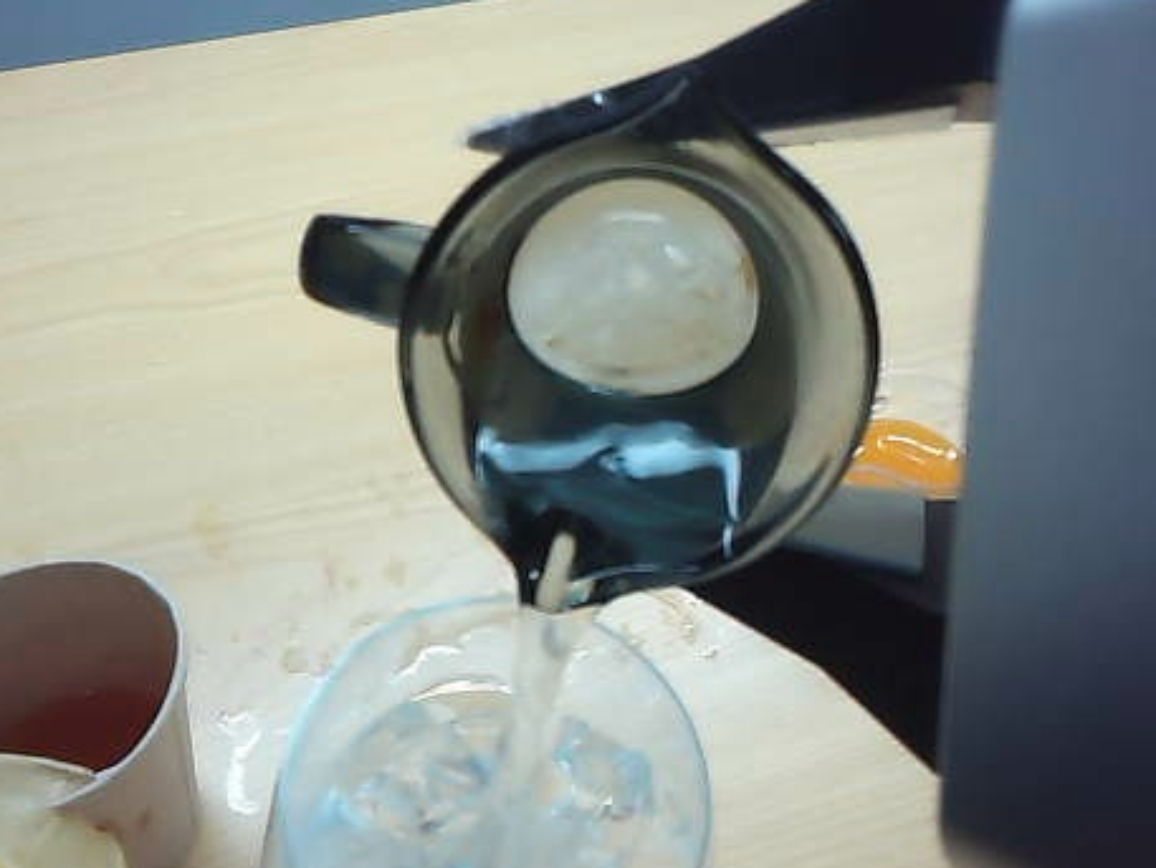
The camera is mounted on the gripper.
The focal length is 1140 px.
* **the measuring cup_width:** 59 millimeters.
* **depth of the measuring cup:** 160 millimeters.
